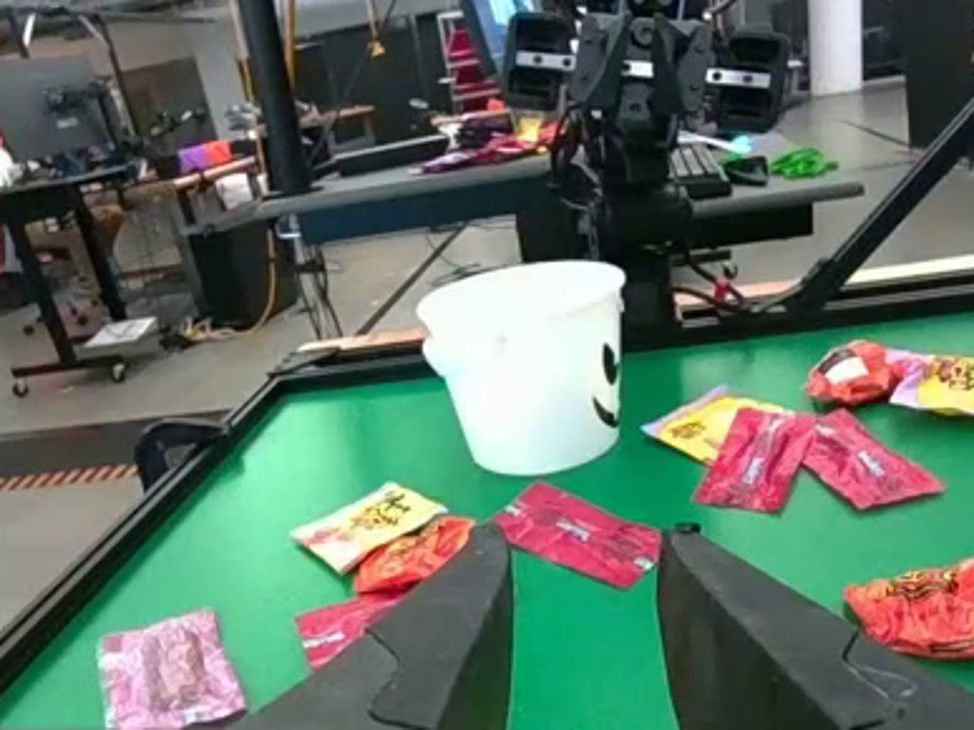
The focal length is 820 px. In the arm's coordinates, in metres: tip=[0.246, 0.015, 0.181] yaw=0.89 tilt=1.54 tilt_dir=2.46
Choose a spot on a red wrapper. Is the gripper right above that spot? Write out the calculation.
Red wrapper: pixel (934, 612)
Spot straight below the gripper: below the image
Gap right in the image ≈ 0.144 m
Gap up in the image ≈ 0.197 m
Image right, in the arm's axes = (cos(yaw), sin(yaw)) = (cos(0.89), sin(0.89)) = (0.629, 0.777)
Image up, in the arm's axes = (-sin(yaw), cos(yaw)) = (-0.777, 0.629)
Move = gap right · image right + gap up · image up = 0.144 · (0.629, 0.777) + 0.197 · (-0.777, 0.629) = (-0.062, 0.236) m
Target = tip + move = (0.246, 0.015) + (-0.062, 0.236) = (0.184, 0.251) m
Distance to move = √((-0.062)² + 0.236²) = 0.244 m
Lined up (within 0.02 m)? 0.244 ≥ 0.02, so no
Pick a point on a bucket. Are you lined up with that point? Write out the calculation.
Bucket: pixel (519, 348)
Spot straight below the gripper: below the image
Gap right in the image ≈ -0.021 m
Gap up in the image ≈ 0.393 m
Image right, in the arm's axes = (cos(yaw), sin(yaw)) = (cos(0.89), sin(0.89)) = (0.629, 0.777)
Image up, in the arm's axes = (-sin(yaw), cos(yaw)) = (-0.777, 0.629)
Move = gap right · image right + gap up · image up = -0.021 · (0.629, 0.777) + 0.393 · (-0.777, 0.629) = (-0.319, 0.231) m
Target = tip + move = (0.246, 0.015) + (-0.319, 0.231) = (-0.073, 0.246) m
Distance to move = √((-0.319)² + 0.231²) = 0.394 m
Lined up (within 0.02 m)? 0.394 ≥ 0.02, so no
